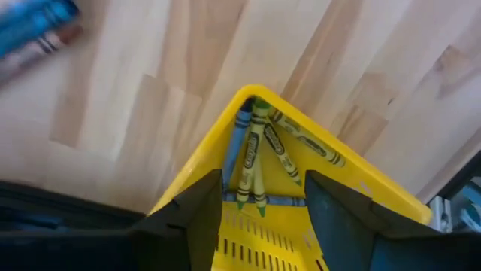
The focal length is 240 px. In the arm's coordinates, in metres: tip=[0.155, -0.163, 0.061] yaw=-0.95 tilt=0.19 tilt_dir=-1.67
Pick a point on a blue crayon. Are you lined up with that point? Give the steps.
Blue crayon: pixel (57, 12)
Spot straight below the gripper: (247, 132)
Error right in the image ~ -0.098 m
Error up in the image ~ 0.068 m
Image right, in the arm's axes = (cos(yaw), sin(yaw)) = (cos(-0.95), sin(-0.95)) = (0.582, -0.813)
Image up, in the arm's axes = (-sin(yaw), cos(yaw)) = (0.813, 0.582)
Move = error right * image right + error up * image up = -0.098 * (0.582, -0.813) + 0.068 * (0.813, 0.582) = (-0.002, 0.119) m
Target = tip + move = (0.155, -0.163) + (-0.002, 0.119) = (0.153, -0.044) m
Length of the move = sqrt((-0.002)**2 + 0.119**2) = 0.119 m
Lined up (within 0.02 m)? 0.119 >= 0.02, so no
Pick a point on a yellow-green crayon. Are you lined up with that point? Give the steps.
Yellow-green crayon: pixel (299, 134)
Spot straight below the gripper: (247, 132)
Error right in the image ~ 0.037 m
Error up in the image ~ -0.007 m
Image right, in the arm's axes = (cos(yaw), sin(yaw)) = (cos(-0.95), sin(-0.95)) = (0.582, -0.813)
Image up, in the arm's axes = (-sin(yaw), cos(yaw)) = (0.813, 0.582)
Move = error right * image right + error up * image up = 0.037 * (0.582, -0.813) + (-0.007) * (0.813, 0.582) = (0.016, -0.034) m
Target = tip + move = (0.155, -0.163) + (0.016, -0.034) = (0.171, -0.197) m
Length of the move = sqrt(0.016**2 + (-0.034)**2) = 0.038 m
Lined up (within 0.02 m)? 0.038 >= 0.02, so no
